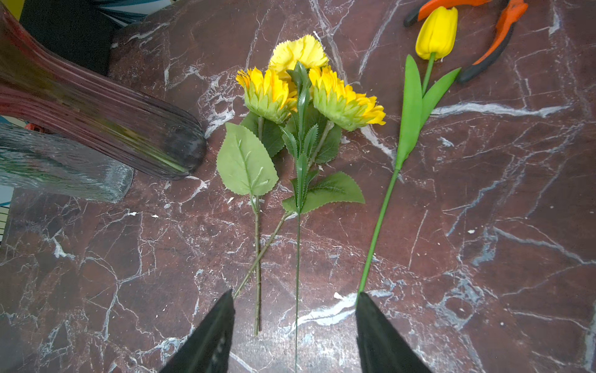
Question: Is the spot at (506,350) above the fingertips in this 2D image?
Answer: no

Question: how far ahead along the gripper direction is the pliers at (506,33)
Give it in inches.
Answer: 8 in

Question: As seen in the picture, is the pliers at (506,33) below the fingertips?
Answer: no

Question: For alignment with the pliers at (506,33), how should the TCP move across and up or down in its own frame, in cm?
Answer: right: 21 cm, up: 12 cm

